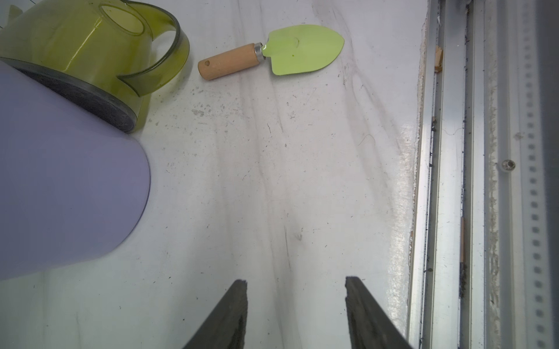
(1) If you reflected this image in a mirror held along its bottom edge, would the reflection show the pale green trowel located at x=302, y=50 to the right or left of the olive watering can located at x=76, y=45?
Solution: right
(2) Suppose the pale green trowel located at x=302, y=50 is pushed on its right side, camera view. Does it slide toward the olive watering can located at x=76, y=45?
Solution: yes
